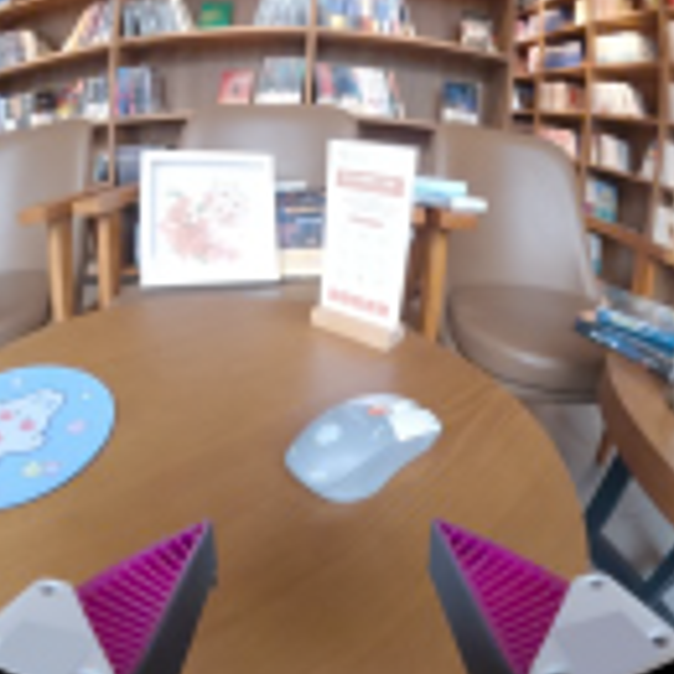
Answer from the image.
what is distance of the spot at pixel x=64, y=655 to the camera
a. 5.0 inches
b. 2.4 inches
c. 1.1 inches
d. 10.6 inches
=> b.
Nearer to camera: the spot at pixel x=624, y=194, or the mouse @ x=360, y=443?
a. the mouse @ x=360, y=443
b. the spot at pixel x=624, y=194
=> a.
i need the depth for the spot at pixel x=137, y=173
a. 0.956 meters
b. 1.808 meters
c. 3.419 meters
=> b.
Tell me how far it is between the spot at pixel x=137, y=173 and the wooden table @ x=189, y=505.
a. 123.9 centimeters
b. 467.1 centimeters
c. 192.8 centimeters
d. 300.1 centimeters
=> c.
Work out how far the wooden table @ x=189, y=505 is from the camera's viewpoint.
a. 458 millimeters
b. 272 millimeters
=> b.
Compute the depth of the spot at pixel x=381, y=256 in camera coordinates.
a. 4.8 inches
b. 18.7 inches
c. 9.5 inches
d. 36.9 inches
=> b.
